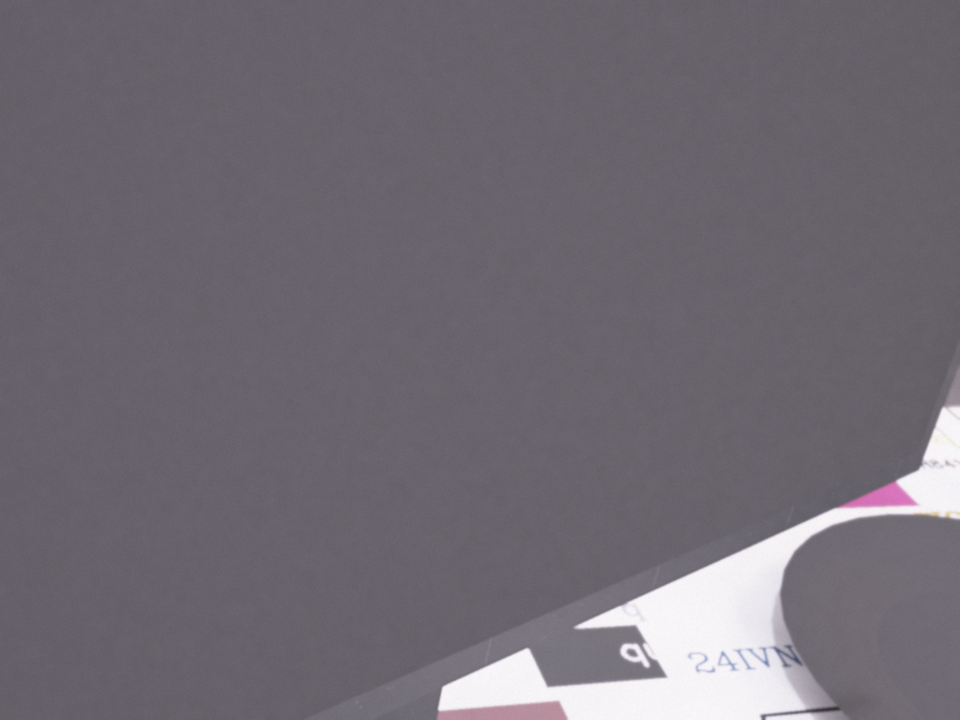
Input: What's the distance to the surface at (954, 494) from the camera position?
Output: About 0.776 meters.
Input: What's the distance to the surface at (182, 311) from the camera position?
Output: About 0.219 meters.
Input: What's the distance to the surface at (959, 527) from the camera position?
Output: About 0.707 meters.
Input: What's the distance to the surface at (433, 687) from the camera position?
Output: About 0.324 meters.
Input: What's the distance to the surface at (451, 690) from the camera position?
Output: About 0.545 meters.
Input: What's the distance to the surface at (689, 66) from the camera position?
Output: About 0.280 meters.
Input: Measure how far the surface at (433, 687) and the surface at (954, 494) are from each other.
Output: About 0.544 meters.
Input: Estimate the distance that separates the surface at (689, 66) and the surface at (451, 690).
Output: About 0.342 meters.
